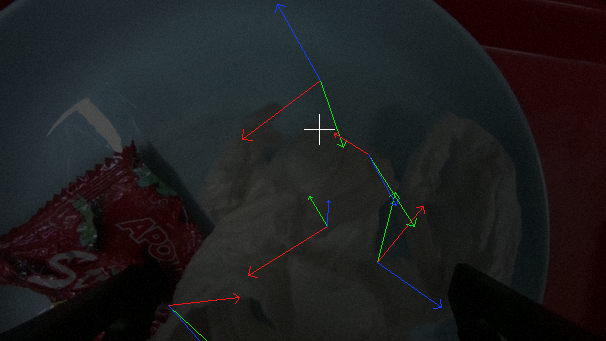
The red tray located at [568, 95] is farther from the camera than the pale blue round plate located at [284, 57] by 2.0 cm.
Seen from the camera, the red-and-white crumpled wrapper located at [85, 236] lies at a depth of 9.3 cm.
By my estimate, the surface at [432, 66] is 9.2 cm from the camera.
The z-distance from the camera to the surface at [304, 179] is 9.4 cm.
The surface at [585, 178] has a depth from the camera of 12.4 cm.
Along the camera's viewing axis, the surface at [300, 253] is 9.3 cm out.
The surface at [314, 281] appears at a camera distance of 9.2 cm.
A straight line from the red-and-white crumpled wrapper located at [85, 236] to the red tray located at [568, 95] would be 17.7 cm long.
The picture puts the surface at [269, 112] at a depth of 9.9 cm.
